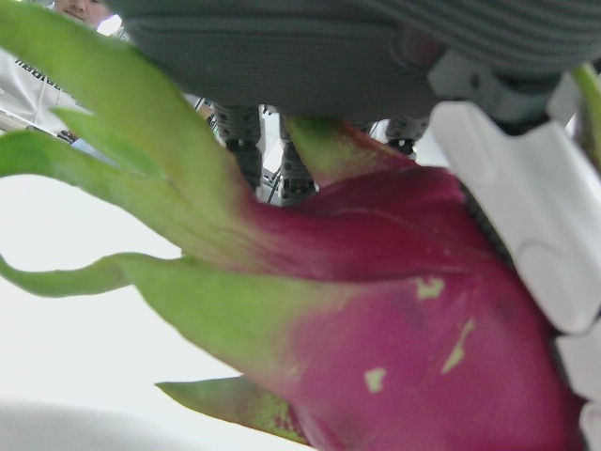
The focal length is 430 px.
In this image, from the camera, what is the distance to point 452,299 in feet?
0.256

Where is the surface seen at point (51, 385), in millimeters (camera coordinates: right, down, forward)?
(-138, 89, 237)

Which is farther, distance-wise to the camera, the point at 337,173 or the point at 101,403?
the point at 101,403

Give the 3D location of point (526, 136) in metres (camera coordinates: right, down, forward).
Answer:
(0.036, -0.014, 0.070)

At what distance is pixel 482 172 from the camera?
7.4 centimetres

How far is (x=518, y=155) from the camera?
70 mm

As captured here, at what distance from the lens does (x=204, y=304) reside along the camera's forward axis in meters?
0.090

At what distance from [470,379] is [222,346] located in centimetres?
4.8

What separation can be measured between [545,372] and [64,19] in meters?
0.115

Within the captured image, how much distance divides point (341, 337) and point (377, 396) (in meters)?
0.013

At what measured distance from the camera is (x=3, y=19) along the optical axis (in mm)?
88

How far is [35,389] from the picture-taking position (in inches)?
9.00

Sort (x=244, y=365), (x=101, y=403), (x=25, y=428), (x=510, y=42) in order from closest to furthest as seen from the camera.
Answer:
(x=510, y=42) < (x=244, y=365) < (x=25, y=428) < (x=101, y=403)

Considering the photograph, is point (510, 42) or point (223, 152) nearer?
point (510, 42)

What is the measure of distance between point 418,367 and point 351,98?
0.185 ft

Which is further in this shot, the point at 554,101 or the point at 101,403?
the point at 101,403

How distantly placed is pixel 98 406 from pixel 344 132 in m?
0.224

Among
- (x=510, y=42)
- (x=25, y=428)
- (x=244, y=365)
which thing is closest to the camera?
(x=510, y=42)

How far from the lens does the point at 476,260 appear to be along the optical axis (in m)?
0.080

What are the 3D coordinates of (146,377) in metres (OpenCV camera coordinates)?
(-0.106, 0.104, 0.293)

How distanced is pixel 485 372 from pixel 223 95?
79 millimetres

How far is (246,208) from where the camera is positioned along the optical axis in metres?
0.092

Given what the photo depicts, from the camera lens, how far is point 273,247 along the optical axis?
0.296 ft
